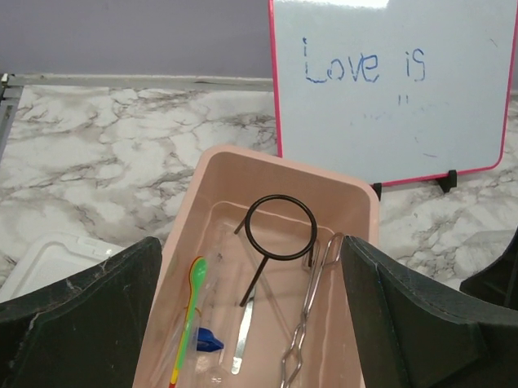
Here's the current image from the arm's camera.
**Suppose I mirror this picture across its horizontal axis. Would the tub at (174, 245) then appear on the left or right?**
left

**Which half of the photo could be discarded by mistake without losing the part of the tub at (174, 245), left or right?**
right

